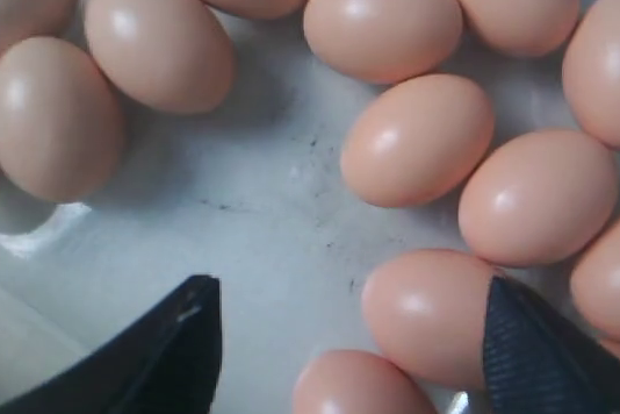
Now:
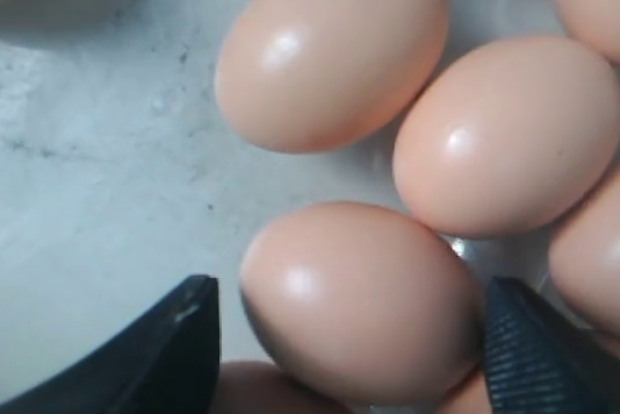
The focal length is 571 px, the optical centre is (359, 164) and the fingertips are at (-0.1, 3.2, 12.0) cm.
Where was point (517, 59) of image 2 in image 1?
[541, 146]
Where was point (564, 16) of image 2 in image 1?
[577, 116]
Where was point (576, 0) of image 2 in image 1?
[583, 106]
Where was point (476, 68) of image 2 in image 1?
[514, 151]
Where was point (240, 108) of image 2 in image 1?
[358, 177]
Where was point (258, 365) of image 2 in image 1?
[370, 354]
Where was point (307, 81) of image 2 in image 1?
[402, 160]
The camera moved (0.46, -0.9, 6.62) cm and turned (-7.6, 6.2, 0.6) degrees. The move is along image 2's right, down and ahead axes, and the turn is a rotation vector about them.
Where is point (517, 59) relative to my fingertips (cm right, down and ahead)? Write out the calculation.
Same point in image 1: (541, 146)
Lens distortion: small
Corrected for the turn = (541, 146) rotated by (7.6, -6.2, -0.6) degrees = (476, 69)
Disparity in x = 476 - 517 = -41 px
Pixels from centre = 476 - 359 = 117 px
Depth = (focal length × move right - pixels from centre × move ahead) / disparity = (571 × 0.46 - 117 × 6.62) / (-41) = (262.66 - 774.54) / (-41) = -511.88 / (-41) = 12.5 cm
Right of the camera = (x - centre x) × depth / focal length = (517 - 359) × 12.5 / 571 = 3.5 cm
Down from the camera = (y - centre y) × depth / focal length = (59 - 164) × 12.5 / 571 = -2.3 cm
From the fingertips = (right, down, depth) - fingertips = (3.5, -2.3, 12.5) - (-0.1, 3.2, 12.0) = (3.6, -5.5, 0.5) cm
Would the fingertips close on that exact spot? no
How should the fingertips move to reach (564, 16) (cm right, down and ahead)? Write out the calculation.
Same point in image 1: (577, 116)
Lens distortion: small
Corrected for the turn = (577, 116) rotated by (7.6, -6.2, -0.6) degrees = (511, 39)
Disparity in x = 511 - 564 = -53 px
Pixels from centre = 511 - 359 = 152 px
Depth = (focal length × move right - pixels from centre × move ahead) / disparity = (571 × 0.46 - 152 × 6.62) / (-53) = (262.66 - 1006.24) / (-53) = -743.58 / (-53) = 14.0 cm
Right of the camera = (x - centre x) × depth / focal length = (564 - 359) × 14.0 / 571 = 5.0 cm
Down from the camera = (y - centre y) × depth / focal length = (16 - 164) × 14.0 / 571 = -3.6 cm
From the fingertips = (right, down, depth) - fingertips = (5.0, -3.6, 14.0) - (-0.1, 3.2, 12.0) = (5.1, -6.8, 2.0) cm
Would the fingertips close on that exact spot? no
